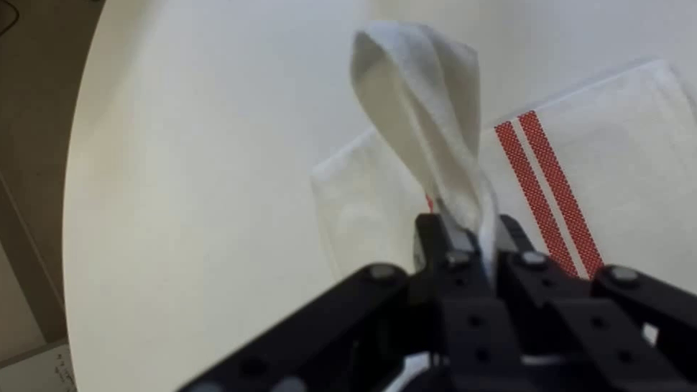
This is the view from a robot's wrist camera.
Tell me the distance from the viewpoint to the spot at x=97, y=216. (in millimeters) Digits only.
510
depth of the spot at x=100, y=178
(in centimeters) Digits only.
50.5
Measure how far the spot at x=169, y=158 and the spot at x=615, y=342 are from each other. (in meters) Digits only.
0.420
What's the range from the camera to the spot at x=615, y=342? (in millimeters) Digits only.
93
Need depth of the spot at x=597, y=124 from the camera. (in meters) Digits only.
0.286
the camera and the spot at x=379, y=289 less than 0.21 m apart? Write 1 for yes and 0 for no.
1
